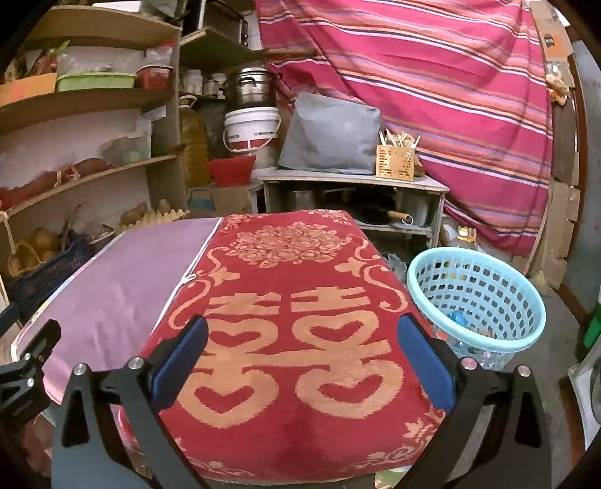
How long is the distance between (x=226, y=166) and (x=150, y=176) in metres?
0.435

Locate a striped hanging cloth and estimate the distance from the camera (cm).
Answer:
(451, 94), 82.5 cm

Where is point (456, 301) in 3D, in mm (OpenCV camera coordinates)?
(319, 112, 388)

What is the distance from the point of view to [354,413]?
0.151 meters

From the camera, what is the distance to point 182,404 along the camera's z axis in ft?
0.504

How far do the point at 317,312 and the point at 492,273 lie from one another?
1.140 ft

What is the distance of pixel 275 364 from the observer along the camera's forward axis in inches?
8.02

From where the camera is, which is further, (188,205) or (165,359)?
(188,205)

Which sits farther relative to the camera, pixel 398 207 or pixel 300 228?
pixel 398 207

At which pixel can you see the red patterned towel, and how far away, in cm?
(301, 339), 23.5 cm

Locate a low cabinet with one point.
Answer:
[352, 185]

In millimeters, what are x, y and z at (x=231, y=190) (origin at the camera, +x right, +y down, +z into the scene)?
(-278, -224, 868)

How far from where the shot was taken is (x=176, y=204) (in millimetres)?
947

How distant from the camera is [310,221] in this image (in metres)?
0.567

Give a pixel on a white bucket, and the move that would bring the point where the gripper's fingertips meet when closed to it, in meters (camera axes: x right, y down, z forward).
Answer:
(252,128), offset (-0.243, -0.617, 0.884)

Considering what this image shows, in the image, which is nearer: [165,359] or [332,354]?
[165,359]

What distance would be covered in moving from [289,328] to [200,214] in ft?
2.828

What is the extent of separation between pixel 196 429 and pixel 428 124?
1.322 metres

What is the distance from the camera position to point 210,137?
1131 mm

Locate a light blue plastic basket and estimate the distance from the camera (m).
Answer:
(477,301), 0.355 m

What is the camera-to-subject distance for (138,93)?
57.1 centimetres

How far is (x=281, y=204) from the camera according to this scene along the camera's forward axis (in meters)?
1.076
